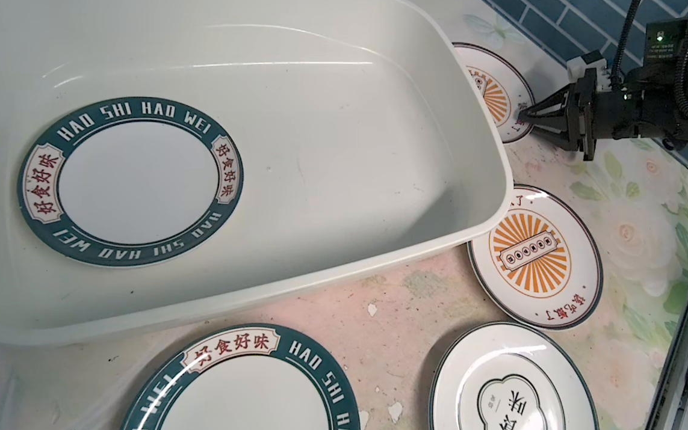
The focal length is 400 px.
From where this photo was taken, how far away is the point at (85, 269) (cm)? 39.6 cm
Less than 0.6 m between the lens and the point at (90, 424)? yes
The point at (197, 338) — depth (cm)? 38.3 cm
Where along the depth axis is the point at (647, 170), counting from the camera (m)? 0.570 m
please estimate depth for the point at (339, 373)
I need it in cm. 36.5 cm
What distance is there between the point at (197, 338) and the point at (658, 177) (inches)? 26.3 in
